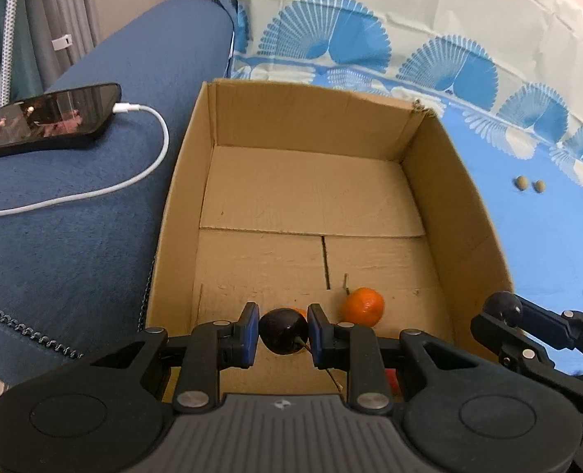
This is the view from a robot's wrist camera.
Q1. At what distance from the camera does the surface at [391, 107] appear?
A. 34cm B. 68cm C. 136cm
A1. A

Q2. Which is the far one, the surface at [186, 330] or the surface at [366, 242]?
A. the surface at [366, 242] B. the surface at [186, 330]
A2. A

Q3. how far behind the surface at [320, 92], depth-wise, is the surface at [58, 38]?
A. 6cm B. 15cm C. 9cm
A3. C

Q4. How far is the surface at [290, 297] to the surface at [391, 107]?
A. 14cm B. 4cm C. 26cm D. 8cm
A4. C

Q5. Which has the larger distance to the camera, the surface at [36, 263] or the surface at [290, 297]?
A. the surface at [290, 297] B. the surface at [36, 263]
A5. A

Q6. What's the spatial distance between the surface at [366, 242] and the surface at [186, 330]?
A. 21cm B. 11cm C. 41cm D. 6cm
A6. A

